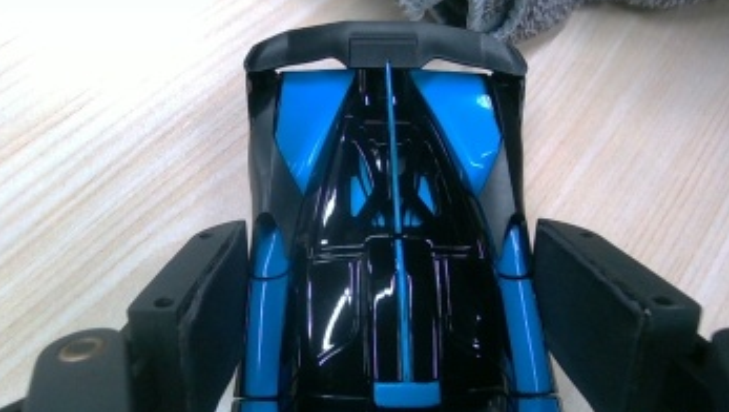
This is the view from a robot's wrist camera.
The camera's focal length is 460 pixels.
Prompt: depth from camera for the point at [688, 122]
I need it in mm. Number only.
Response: 155

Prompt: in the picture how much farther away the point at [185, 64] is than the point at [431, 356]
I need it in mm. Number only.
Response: 70

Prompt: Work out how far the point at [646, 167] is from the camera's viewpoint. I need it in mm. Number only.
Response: 146

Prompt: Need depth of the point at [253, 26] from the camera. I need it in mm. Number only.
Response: 160

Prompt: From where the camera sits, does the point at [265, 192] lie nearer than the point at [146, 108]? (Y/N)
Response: Y

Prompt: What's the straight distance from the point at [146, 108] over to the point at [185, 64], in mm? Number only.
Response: 21

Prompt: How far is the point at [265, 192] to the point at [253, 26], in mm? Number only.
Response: 92

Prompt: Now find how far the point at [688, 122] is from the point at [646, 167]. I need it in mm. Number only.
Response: 26

